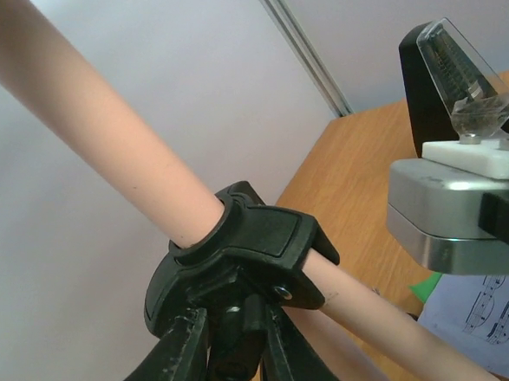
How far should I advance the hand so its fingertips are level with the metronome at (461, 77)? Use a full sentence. The axial distance from the jaws to the metronome at (461, 77) is 32.1cm.
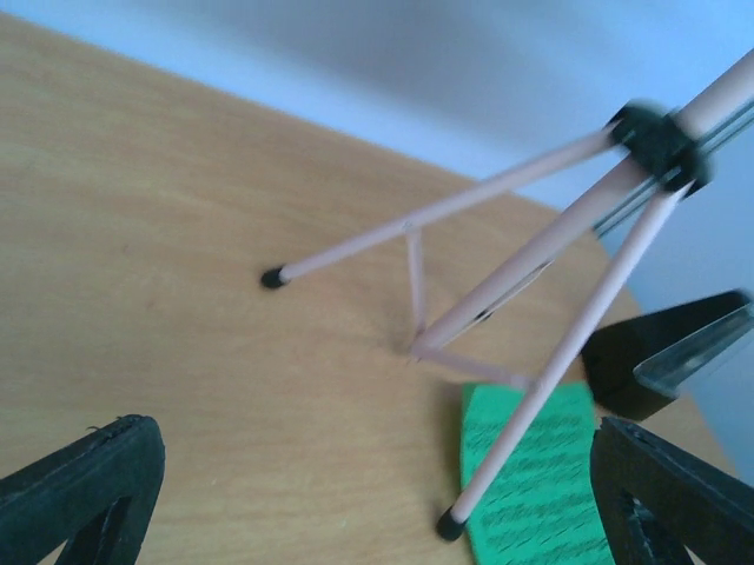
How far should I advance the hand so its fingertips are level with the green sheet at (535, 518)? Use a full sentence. The axial distance from the jaws to the green sheet at (535, 518) is 21.7cm.
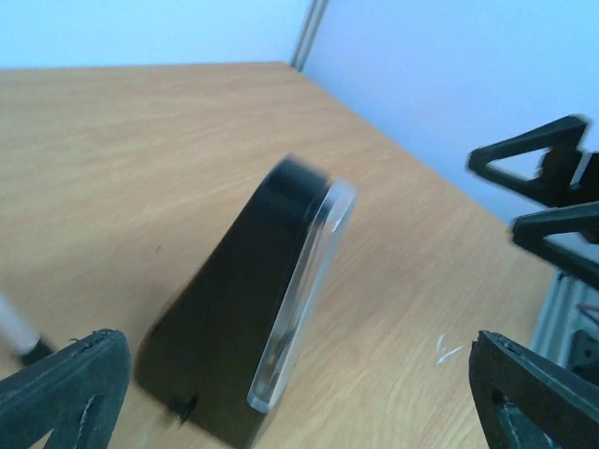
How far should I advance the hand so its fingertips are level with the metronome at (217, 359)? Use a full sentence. The axial distance from the jaws to the metronome at (217, 359) is 8.4cm.
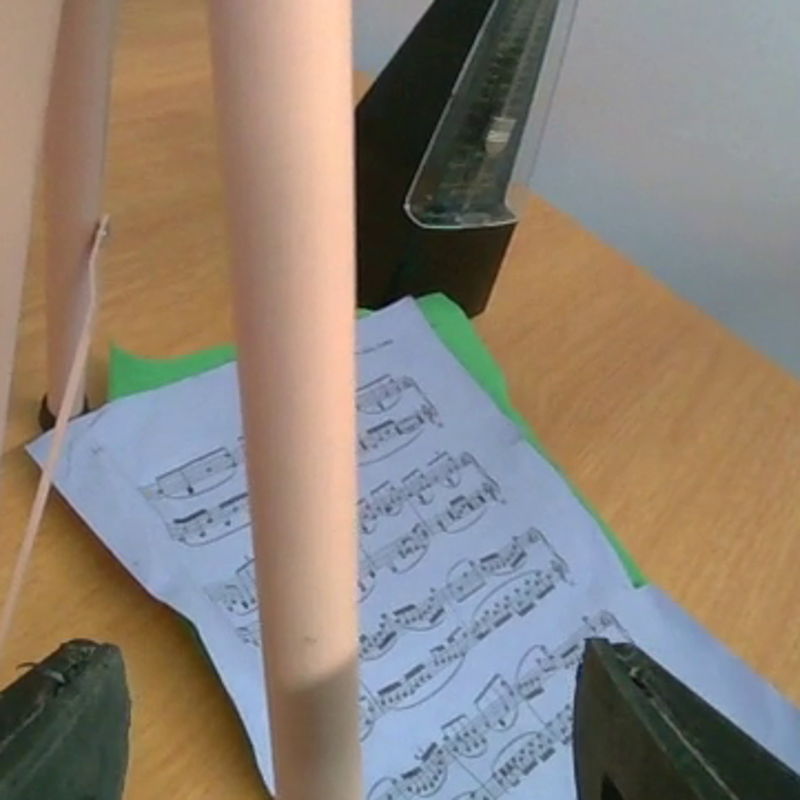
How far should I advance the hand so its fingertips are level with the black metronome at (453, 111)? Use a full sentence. The axial distance from the jaws to the black metronome at (453, 111) is 37.4cm.
